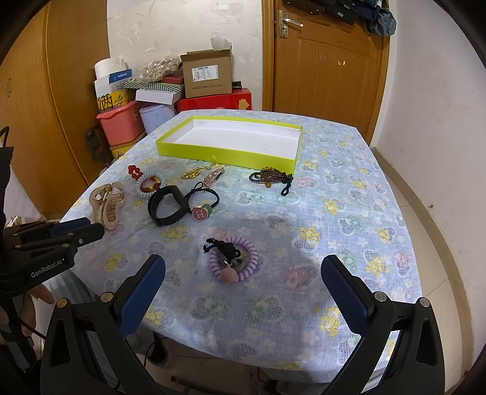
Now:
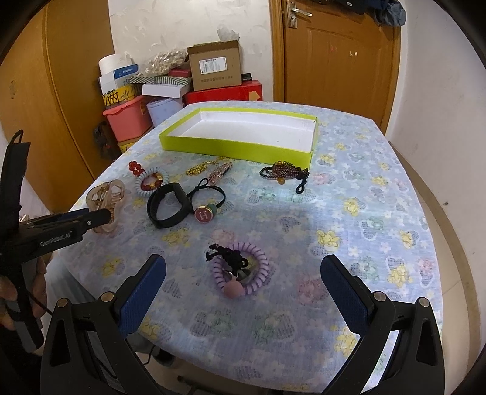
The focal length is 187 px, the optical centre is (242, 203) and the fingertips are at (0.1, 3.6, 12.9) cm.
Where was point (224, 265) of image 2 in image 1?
[220, 256]
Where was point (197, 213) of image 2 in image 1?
[194, 212]
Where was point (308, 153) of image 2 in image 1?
[293, 160]
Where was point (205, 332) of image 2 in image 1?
[204, 315]
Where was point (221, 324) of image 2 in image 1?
[218, 307]
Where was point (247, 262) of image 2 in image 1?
[239, 252]
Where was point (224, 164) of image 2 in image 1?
[217, 170]
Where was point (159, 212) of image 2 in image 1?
[158, 212]
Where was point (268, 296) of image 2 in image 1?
[258, 283]
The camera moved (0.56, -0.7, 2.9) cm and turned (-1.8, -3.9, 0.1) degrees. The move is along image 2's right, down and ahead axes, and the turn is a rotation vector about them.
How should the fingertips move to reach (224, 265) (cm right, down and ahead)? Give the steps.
Match in image 1: (220, 256)
Lens distortion: small
Without the rotation = (220, 256) rotated by (1.8, 3.9, -0.1) degrees = (233, 249)
Parallax in y = 249 - 265 = -16 px
Pixels from centre = 249 - 203 = 46 px
Depth = (focal length · move down - pixels from centre · move ahead) / parallax = (187 · (-0.7) - 46 · 2.9) / (-16) = (-130.9 - 133.4) / (-16) = -264.3 / (-16) = 16.5 cm
Right of the camera ≈ -1.6 cm
Down from the camera ≈ 5.7 cm
From the fingertips = (right, down, depth) - fingertips = (-1.6, 5.7, 16.5) - (0.1, 3.6, 12.9) = (-1.7, 2.1, 3.6) cm
Is that point where the fingertips would close? no
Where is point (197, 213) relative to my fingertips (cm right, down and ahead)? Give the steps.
Match in image 1: (194, 212)
Lens distortion: small
Without the rotation = (194, 212) rotated by (1.8, 3.9, -0.1) degrees = (207, 206)
Parallax in x = 207 - 197 = 10 px
Pixels from centre = 207 - 242 = -35 px
Depth = (focal length · move right - pixels from centre · move ahead) / parallax = (187 · 0.56 - (-35) · 2.9) / 10 = (104.72 - (-101.5)) / 10 = 206.22 / 10 = 20.6 cm
Right of the camera = (x - centre x) · depth / focal length = (197 - 242) · 20.6 / 187 = -5.0 cm
Down from the camera = (y - centre y) · depth / focal length = (213 - 203) · 20.6 / 187 = 1.1 cm
From the fingertips = (right, down, depth) - fingertips = (-5.0, 1.1, 20.6) - (0.1, 3.6, 12.9) = (-5.1, -2.5, 7.7) cm
Is that point where the fingertips would close? no
